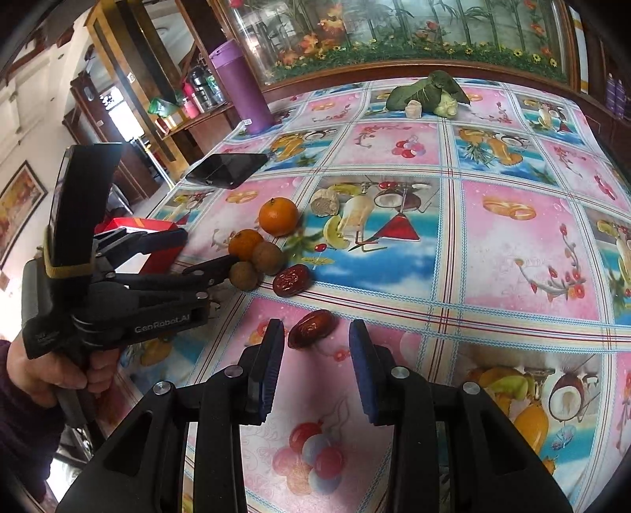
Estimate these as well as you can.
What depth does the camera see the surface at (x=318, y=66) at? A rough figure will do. around 0.97 m
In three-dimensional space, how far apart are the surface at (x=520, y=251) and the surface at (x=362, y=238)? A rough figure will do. around 0.13 m
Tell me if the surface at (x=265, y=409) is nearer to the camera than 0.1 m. yes
